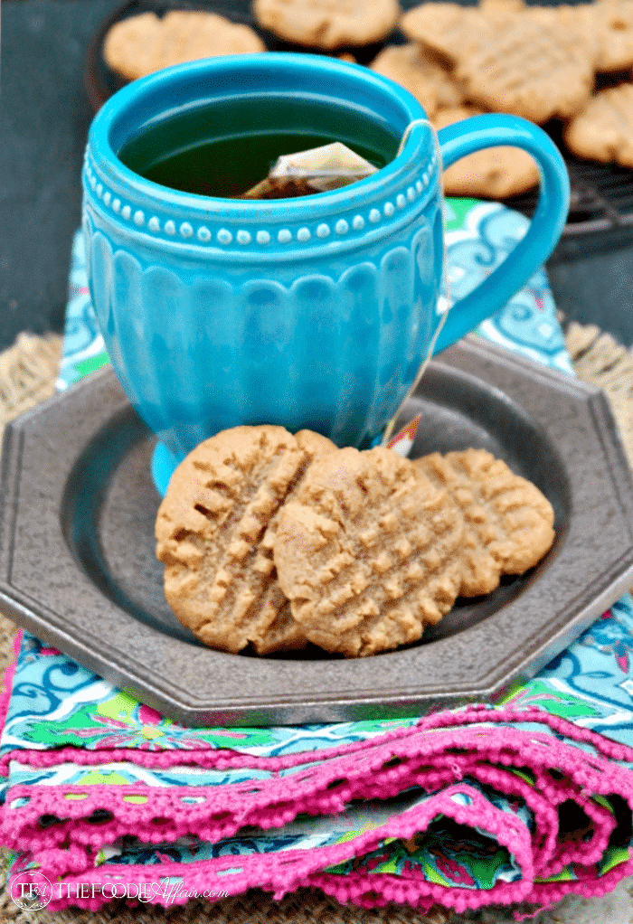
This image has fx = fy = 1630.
**need width of the peanut butter cookie near (368,552)
1: 0.03 metres 2: 0.05 metres**
2: 0.05 metres

**need width of the teal ceramic mug near (282,259)
1: 0.03 metres 2: 0.05 metres 3: 0.12 metres 4: 0.08 metres**
3: 0.12 metres

**What is the longest dimension of the cookie on plate near (231,535)?
1: 0.05 metres 2: 0.02 metres 3: 0.03 metres 4: 0.08 metres**
1: 0.05 metres

